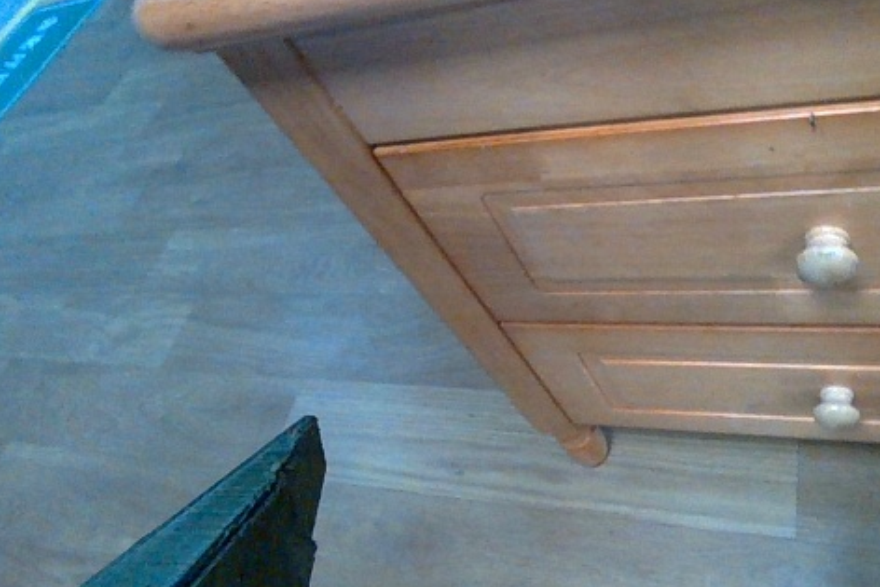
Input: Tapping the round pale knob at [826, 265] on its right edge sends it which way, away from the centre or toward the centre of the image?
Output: toward the centre
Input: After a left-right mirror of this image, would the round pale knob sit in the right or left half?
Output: left
